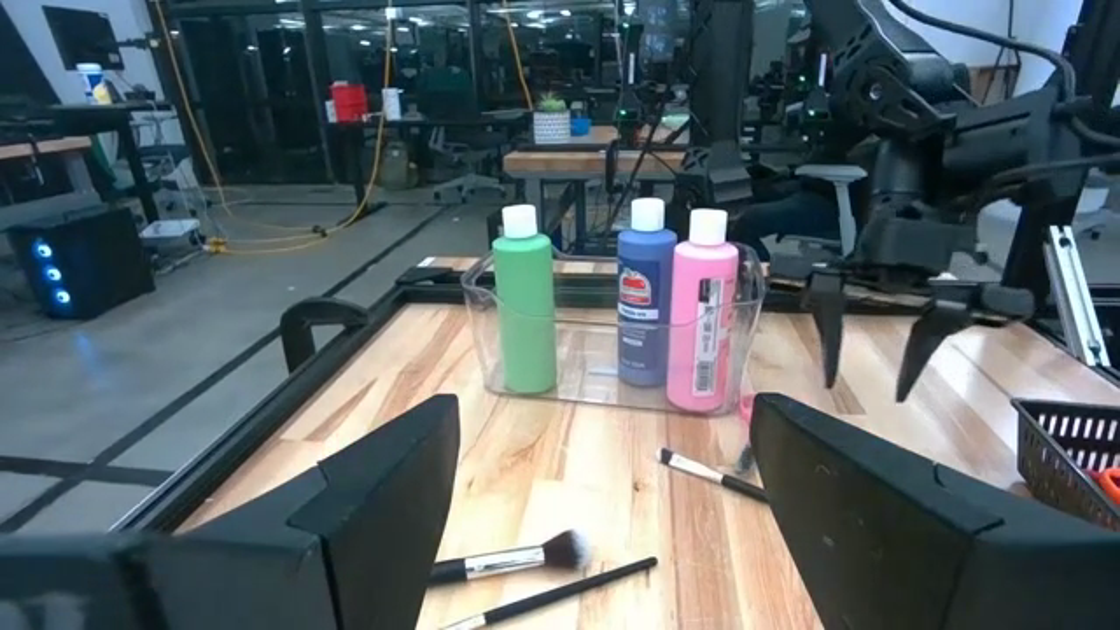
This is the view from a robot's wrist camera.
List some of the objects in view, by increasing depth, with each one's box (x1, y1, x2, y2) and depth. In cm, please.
1. makeup brush: [429, 530, 590, 586]; 33.7 cm
2. black plastic basket: [1012, 399, 1120, 530]; 38.8 cm
3. makeup brush: [660, 448, 768, 502]; 42.5 cm
4. green paint bottle: [492, 205, 556, 394]; 45.5 cm
5. clear plastic bin: [462, 245, 765, 415]; 47.8 cm
6. black computer tower: [9, 206, 154, 318]; 281.0 cm
7. computer monitor: [44, 7, 124, 70]; 312.4 cm
8. red container: [331, 82, 368, 122]; 348.8 cm
9. office chair: [418, 89, 508, 203]; 461.1 cm

